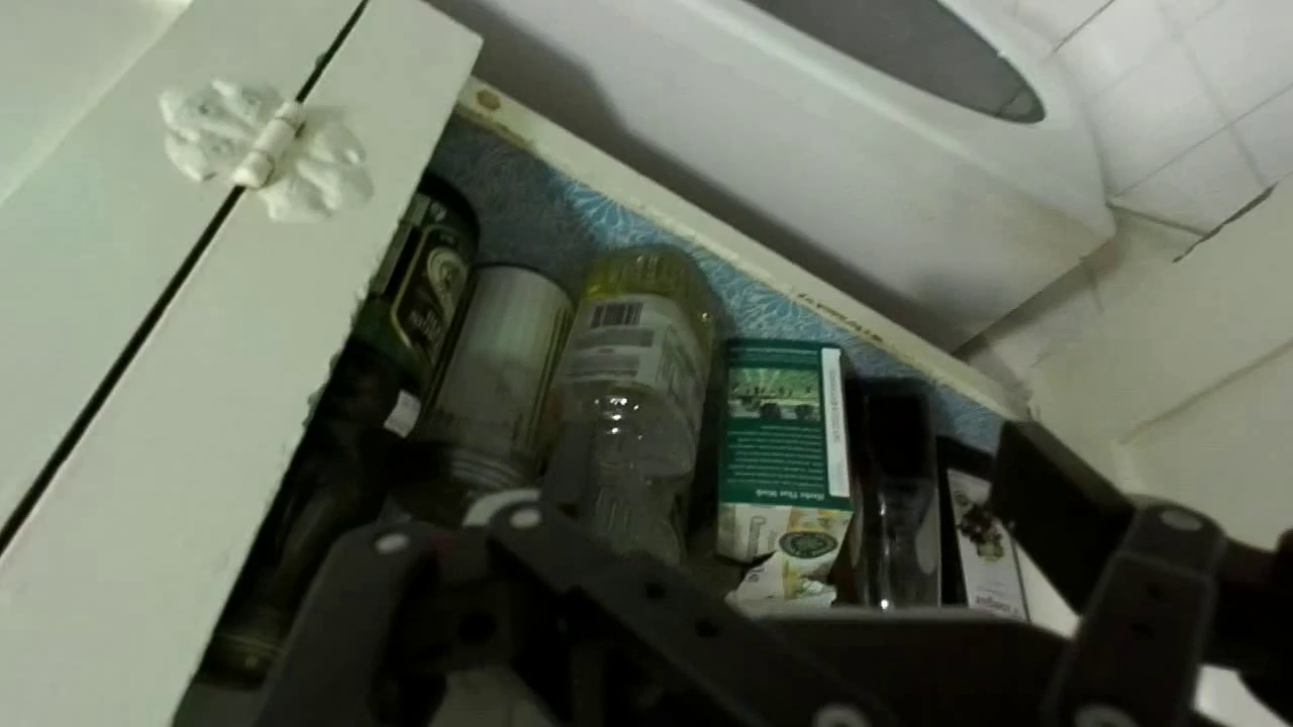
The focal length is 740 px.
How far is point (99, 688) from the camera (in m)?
0.162
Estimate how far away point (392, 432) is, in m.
0.312
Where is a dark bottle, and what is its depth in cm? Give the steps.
Pixel: (388, 370)
Endpoints: (245, 680), (465, 200)
Size in pixels = √((465 − 245)² + (680 − 200)²) = 528 px
Real size ≈ 23.3 cm
Distance from the camera = focal length × real size / size in pixels = 740 × 23.3 / 528 = 32.7 cm
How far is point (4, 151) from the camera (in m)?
0.207
